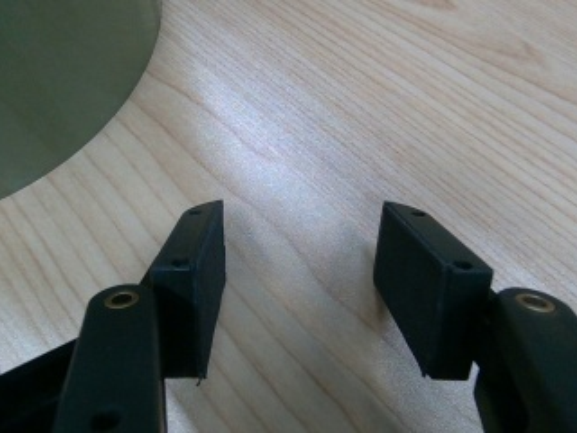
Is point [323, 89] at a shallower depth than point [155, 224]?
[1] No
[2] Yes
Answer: [1] No
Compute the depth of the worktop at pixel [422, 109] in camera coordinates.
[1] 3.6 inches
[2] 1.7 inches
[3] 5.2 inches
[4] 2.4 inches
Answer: [3] 5.2 inches
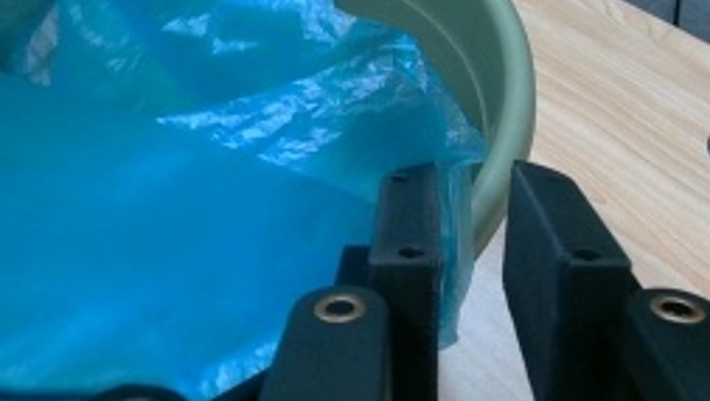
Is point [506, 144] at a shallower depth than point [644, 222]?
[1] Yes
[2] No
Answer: [1] Yes
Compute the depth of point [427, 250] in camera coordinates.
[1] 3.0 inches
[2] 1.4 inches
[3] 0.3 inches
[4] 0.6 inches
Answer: [1] 3.0 inches
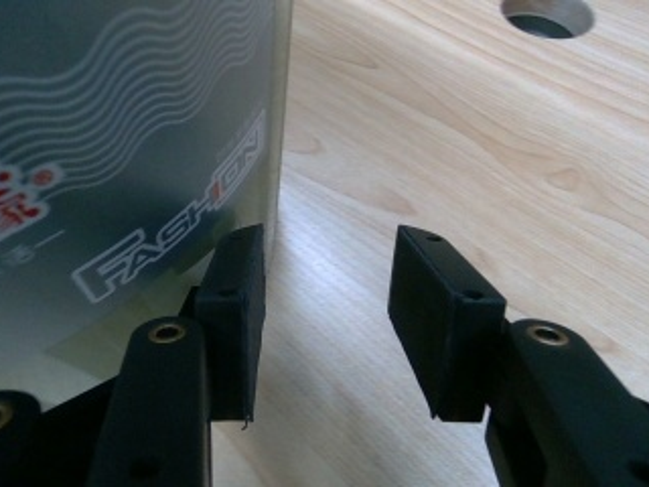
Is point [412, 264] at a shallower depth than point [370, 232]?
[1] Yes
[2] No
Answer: [1] Yes
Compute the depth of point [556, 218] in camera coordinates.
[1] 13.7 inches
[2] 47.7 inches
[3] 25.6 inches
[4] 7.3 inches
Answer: [4] 7.3 inches
